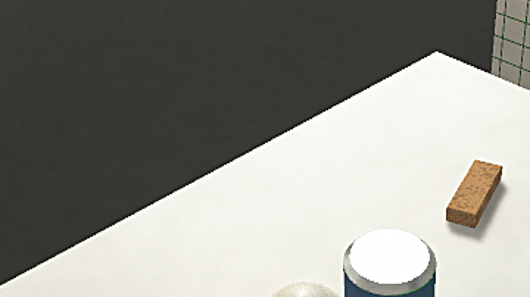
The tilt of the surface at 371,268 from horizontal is 0°.
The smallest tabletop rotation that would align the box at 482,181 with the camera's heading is 34°.
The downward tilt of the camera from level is 35°.
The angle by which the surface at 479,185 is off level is 1°.
